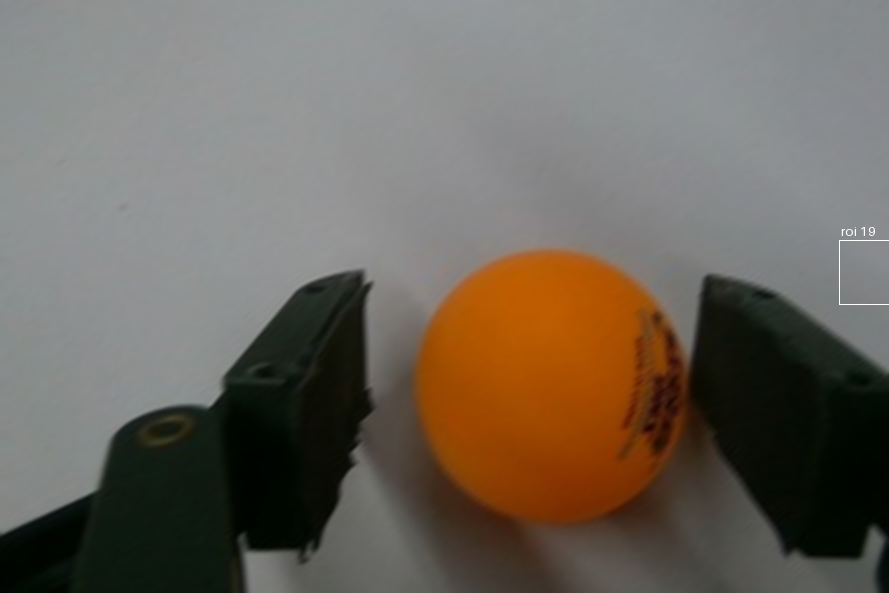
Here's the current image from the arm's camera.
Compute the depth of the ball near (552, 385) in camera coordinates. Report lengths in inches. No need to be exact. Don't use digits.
Three inches.

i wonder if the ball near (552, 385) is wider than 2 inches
No.

